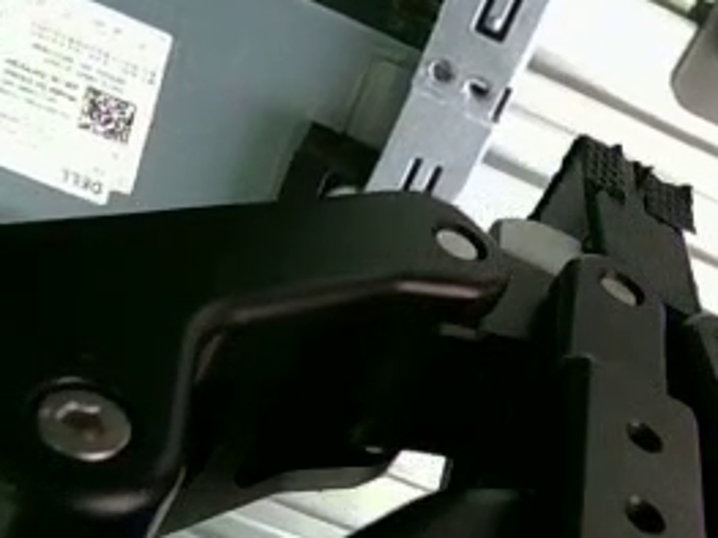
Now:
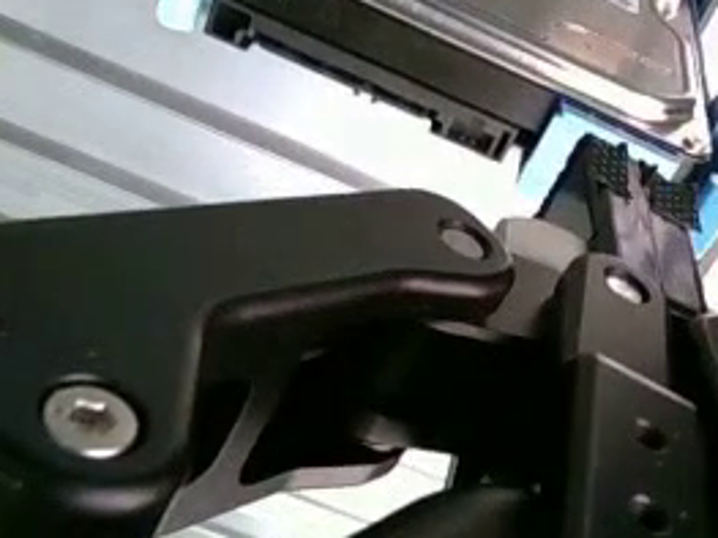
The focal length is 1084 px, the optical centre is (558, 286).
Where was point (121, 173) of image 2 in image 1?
hidden
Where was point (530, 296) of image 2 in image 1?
moved
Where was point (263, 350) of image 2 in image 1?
on the gripper
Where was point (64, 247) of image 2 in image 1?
on the gripper
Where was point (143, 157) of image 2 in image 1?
hidden
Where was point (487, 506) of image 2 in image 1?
on the gripper
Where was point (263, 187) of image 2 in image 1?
out of view
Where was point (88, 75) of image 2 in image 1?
hidden
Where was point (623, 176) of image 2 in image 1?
on the gripper
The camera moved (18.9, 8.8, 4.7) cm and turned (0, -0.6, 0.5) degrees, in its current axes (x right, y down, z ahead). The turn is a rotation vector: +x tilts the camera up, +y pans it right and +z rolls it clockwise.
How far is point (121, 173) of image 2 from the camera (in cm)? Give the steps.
In image 1: hidden, so can't triangulate
Depth by eye ≈ 39.7 cm
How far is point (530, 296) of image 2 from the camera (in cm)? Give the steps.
In image 1: it moved, so can't triangulate
Depth by eye ≈ 12.2 cm
